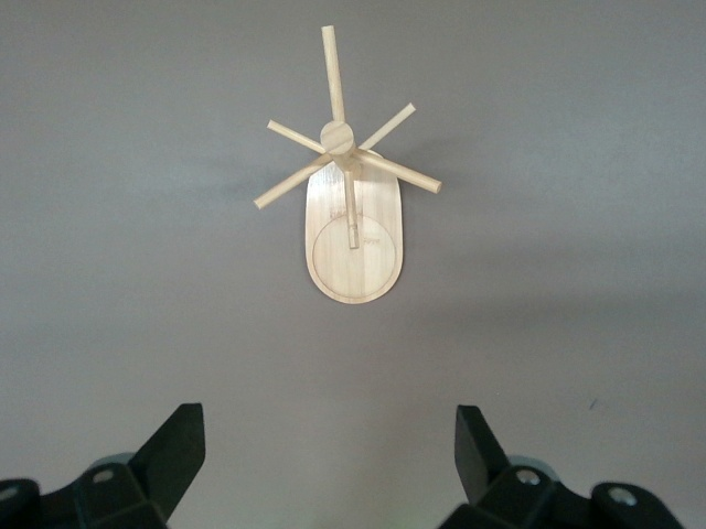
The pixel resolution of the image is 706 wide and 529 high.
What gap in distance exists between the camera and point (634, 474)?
2.128 feet

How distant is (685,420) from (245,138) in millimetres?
768

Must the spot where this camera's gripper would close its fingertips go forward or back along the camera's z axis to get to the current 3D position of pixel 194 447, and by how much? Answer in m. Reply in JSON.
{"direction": "back", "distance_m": 0.022}

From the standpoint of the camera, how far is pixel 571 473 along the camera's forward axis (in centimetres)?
65.2

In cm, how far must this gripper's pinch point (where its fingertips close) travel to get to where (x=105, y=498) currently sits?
8.3

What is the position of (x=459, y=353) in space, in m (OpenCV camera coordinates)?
(0.152, 0.124, 0.632)

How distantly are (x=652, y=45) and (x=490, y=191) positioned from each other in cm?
28.2

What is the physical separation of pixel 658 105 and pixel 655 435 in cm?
48.1

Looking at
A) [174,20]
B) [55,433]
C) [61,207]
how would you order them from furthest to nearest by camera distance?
[55,433] > [61,207] > [174,20]

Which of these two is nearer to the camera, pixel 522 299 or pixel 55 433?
pixel 522 299

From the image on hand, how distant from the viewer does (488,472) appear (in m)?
0.11

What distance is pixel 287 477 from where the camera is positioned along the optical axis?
2.195ft

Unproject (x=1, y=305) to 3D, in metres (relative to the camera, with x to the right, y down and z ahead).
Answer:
(-0.538, 0.056, 0.643)

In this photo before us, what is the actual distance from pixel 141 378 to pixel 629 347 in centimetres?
73.3

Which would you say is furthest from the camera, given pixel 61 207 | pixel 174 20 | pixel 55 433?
pixel 55 433

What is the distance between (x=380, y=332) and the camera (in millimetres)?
632

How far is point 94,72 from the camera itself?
1.942 ft

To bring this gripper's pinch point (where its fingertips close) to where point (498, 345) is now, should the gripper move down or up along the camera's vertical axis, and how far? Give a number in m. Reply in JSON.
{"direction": "down", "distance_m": 0.050}

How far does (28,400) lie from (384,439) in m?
0.56

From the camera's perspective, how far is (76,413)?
66.5cm

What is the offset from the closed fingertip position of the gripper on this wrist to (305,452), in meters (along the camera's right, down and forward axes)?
(-0.070, 0.223, 0.498)

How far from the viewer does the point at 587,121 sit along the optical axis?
58.0 centimetres

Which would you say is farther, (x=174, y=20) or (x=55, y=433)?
(x=55, y=433)

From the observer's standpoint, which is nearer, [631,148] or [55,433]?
[631,148]

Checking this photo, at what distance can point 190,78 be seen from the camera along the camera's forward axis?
58.9 cm

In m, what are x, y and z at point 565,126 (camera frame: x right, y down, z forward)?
(0.286, -0.197, 0.582)

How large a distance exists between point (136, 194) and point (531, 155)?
56.3cm
